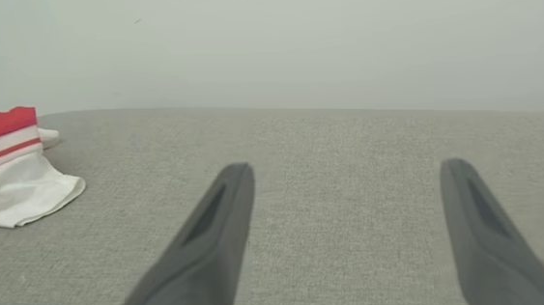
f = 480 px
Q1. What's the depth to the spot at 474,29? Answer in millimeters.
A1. 599 mm

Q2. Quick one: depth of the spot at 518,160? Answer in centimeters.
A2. 36.4 cm

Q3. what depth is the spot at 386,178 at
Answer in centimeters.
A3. 35.9 cm

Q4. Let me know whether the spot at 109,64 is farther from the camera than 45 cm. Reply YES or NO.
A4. YES

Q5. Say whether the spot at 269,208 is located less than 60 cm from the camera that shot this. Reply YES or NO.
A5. YES

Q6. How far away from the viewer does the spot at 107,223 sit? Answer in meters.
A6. 0.352 m

